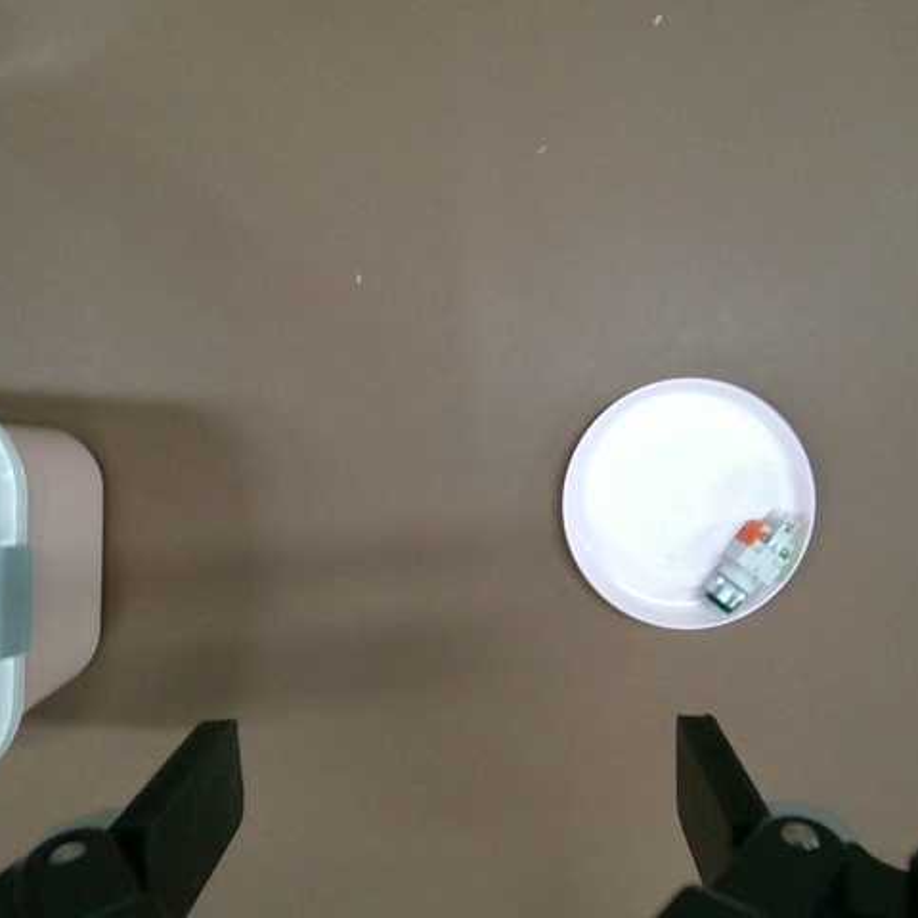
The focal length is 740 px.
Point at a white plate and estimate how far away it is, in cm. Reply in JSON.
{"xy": [683, 459], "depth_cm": 55.6}
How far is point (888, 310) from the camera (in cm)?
55.0
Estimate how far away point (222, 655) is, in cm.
57.4
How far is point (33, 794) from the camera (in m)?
0.582
